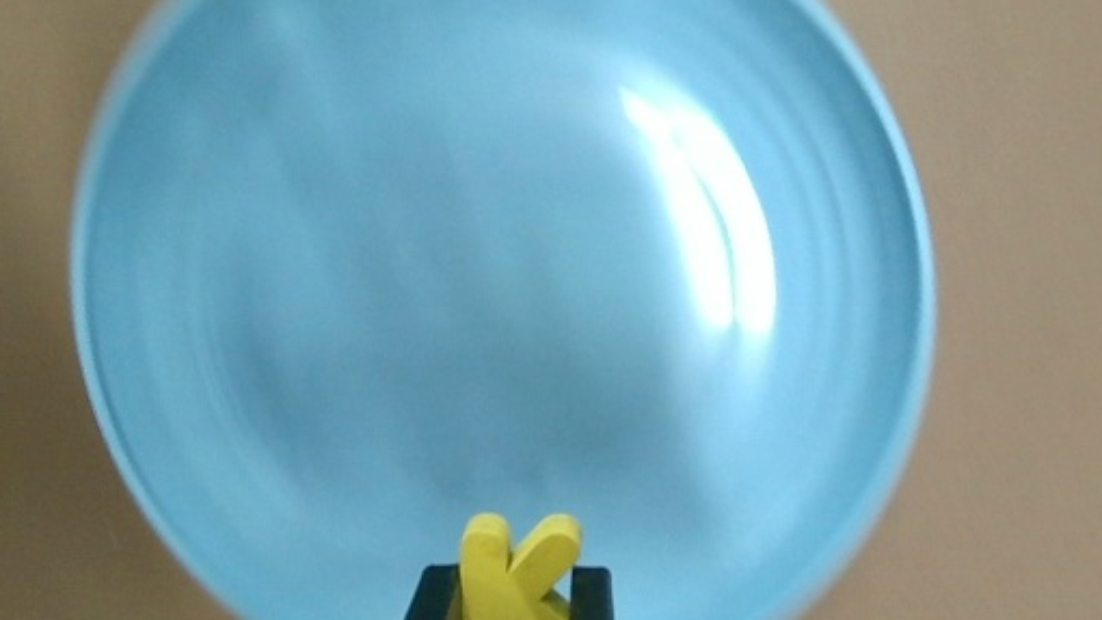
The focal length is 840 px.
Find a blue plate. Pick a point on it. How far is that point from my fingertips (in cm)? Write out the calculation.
Where the fingertips would meet: pixel (513, 615), depth ≈ 16.4 cm
Blue plate: pixel (500, 193), depth ≈ 20.7 cm
Forward = object depth - fingertip depth = 20.7 - 16.4 = 4.3 cm
Right of the fingertips ≈ -0.6 cm
Down from the fingertips ≈ -8.8 cm
Total distance = √(forward² + right² + down²) = √(4.3² + (-0.6)² + (-8.8)²) = 9.8 cm
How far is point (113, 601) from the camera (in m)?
0.239
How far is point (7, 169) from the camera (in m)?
0.219
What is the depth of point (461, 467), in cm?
22.1
